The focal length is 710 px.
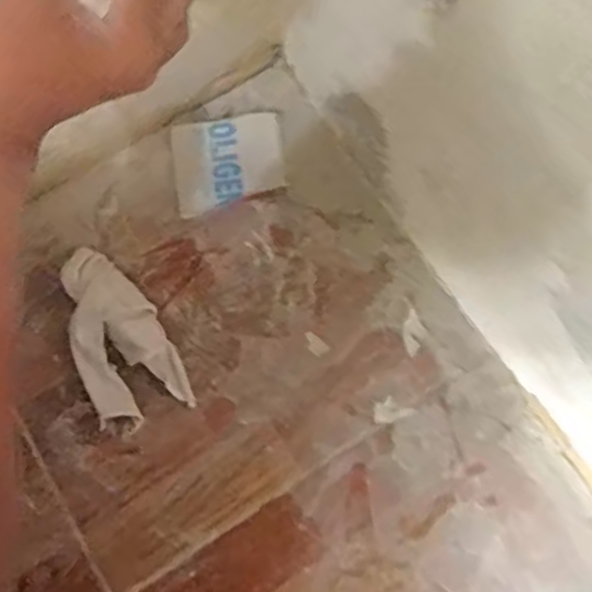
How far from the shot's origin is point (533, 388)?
0.596m

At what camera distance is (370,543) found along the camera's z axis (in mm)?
585

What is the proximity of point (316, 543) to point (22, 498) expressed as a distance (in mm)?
236

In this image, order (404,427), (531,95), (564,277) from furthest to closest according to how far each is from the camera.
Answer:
(404,427), (564,277), (531,95)

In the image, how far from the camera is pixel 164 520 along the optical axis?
0.577 m

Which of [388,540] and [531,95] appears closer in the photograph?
[531,95]

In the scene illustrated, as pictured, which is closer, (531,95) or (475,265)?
(531,95)

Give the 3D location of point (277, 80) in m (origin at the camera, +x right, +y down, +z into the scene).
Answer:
(-0.017, -0.202, 0.652)

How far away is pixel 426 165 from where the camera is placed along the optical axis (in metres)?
0.529

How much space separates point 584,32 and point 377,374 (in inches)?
13.69

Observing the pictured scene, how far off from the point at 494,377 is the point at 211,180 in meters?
0.295

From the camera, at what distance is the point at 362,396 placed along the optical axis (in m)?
0.609

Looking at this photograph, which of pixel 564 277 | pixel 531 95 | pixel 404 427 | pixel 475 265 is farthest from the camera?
pixel 404 427

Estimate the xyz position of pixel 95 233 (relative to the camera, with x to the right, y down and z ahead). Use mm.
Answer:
(-179, -55, 620)

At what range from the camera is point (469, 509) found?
59.5 centimetres

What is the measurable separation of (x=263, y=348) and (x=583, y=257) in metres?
0.273

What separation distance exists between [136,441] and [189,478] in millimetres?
52

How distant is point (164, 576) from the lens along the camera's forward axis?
0.568m

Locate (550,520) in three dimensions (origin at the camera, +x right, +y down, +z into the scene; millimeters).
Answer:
(199, 175, 596)

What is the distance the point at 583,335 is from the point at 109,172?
40.5 centimetres

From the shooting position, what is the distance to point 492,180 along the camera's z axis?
473 mm

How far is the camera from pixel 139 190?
0.627m
